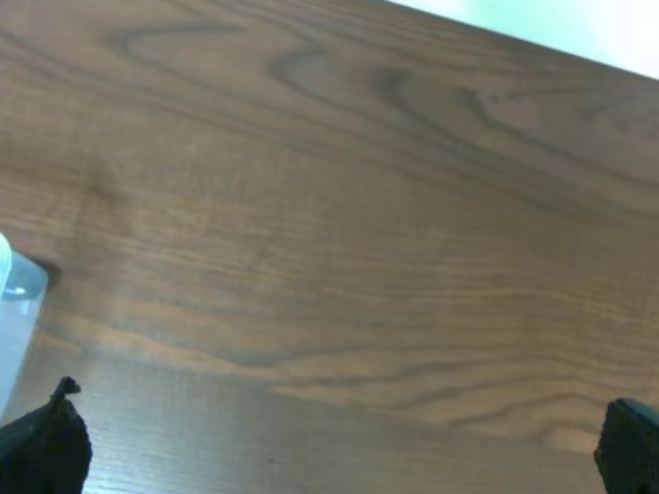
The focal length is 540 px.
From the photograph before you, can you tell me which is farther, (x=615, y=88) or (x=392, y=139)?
(x=615, y=88)

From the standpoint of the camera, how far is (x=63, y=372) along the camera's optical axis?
1.286 feet

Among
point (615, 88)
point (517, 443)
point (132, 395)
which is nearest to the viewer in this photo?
point (132, 395)

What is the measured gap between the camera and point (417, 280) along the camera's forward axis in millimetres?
438

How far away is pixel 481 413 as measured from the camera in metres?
0.423

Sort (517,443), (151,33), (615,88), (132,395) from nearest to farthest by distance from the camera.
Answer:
(132,395), (517,443), (151,33), (615,88)

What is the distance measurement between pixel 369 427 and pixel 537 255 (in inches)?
7.98

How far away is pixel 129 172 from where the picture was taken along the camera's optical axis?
427 millimetres

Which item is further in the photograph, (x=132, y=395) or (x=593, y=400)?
(x=593, y=400)

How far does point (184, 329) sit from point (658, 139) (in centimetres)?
45.7

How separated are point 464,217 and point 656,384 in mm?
215

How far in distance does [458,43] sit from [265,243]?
256 mm

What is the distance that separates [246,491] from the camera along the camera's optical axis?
15.38 inches

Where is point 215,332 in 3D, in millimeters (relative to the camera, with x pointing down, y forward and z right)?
(66, 411, -87)

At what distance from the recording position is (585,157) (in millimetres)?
480

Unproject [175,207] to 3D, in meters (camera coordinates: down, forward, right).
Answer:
(-0.031, 0.426, -0.121)

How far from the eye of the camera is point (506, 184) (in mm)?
465

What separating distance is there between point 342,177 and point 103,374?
239mm

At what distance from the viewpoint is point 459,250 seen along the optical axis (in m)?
0.448

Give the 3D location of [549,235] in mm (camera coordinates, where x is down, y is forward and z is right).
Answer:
(-10, 461, 190)

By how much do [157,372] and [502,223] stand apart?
30.4 cm

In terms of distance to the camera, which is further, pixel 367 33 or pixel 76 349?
pixel 367 33

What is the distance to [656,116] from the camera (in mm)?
499
